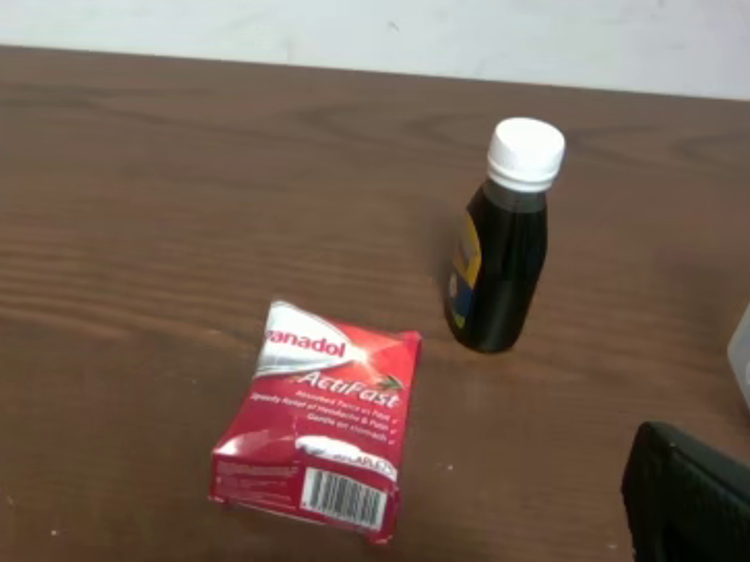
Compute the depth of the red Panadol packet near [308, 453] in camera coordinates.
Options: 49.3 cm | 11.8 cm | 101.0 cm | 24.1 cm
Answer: 24.1 cm
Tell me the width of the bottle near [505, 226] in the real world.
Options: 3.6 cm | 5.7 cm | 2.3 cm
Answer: 3.6 cm
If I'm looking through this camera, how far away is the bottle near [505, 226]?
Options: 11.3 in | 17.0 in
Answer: 11.3 in
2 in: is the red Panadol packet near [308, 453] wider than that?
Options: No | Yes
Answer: Yes
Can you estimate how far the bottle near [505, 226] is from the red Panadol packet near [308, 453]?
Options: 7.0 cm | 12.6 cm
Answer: 12.6 cm
